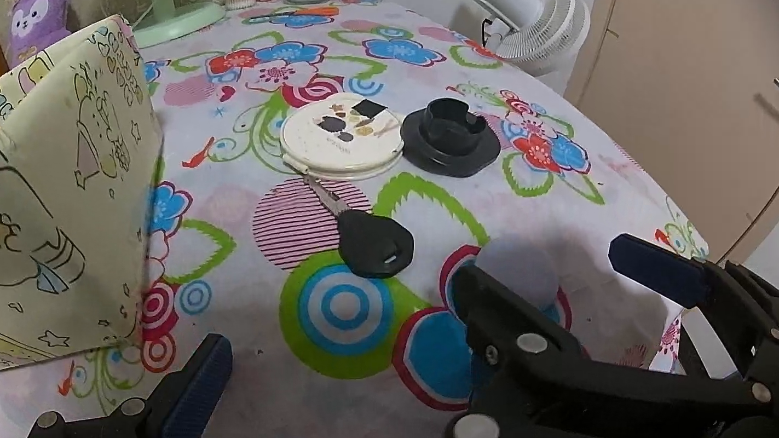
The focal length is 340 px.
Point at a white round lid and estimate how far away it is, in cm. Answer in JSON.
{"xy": [344, 134], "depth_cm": 18.4}
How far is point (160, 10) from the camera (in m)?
0.357
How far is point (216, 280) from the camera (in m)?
0.136
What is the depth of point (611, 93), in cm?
79.9
